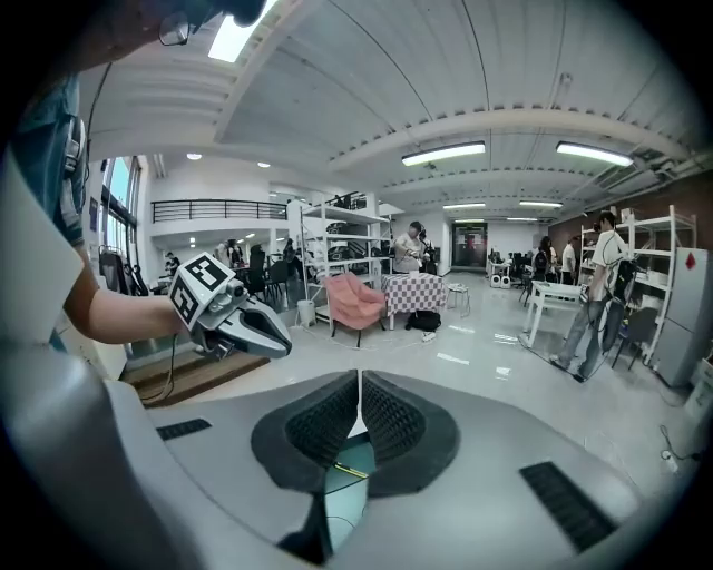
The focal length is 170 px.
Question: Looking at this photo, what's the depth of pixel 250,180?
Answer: 956 cm

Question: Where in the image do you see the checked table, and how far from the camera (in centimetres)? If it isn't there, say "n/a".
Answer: 414,293, 382 cm

